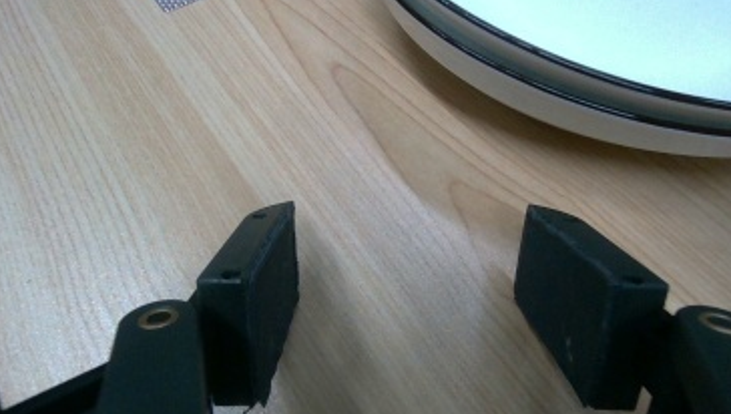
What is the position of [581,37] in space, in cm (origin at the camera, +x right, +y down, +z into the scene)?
(7.0, -5.5, 14.3)

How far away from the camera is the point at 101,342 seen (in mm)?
100

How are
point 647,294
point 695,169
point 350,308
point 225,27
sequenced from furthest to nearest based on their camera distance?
point 225,27
point 695,169
point 350,308
point 647,294

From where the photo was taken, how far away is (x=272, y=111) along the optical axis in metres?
0.14

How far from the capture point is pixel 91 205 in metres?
0.12

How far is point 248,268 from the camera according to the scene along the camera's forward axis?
0.222 feet

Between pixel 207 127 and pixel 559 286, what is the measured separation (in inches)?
4.25

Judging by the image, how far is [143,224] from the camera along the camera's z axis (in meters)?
0.12

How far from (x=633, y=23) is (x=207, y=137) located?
144mm

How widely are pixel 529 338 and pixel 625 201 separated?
52 millimetres

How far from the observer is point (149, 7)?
16.4 centimetres

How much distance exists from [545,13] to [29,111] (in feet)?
0.56

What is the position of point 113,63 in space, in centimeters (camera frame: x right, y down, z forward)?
(-8.6, -4.9, 14.8)

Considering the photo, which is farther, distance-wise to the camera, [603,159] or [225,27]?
[225,27]

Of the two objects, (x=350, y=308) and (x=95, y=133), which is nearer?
(x=350, y=308)

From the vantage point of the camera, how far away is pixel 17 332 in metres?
0.10

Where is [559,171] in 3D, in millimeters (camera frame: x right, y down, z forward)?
(57, -10, 128)

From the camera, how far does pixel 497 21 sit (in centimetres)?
14.5

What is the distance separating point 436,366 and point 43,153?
127 mm

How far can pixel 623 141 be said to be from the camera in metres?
0.10

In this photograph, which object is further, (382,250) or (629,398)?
(382,250)

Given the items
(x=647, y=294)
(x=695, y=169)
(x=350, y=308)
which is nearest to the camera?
(x=647, y=294)
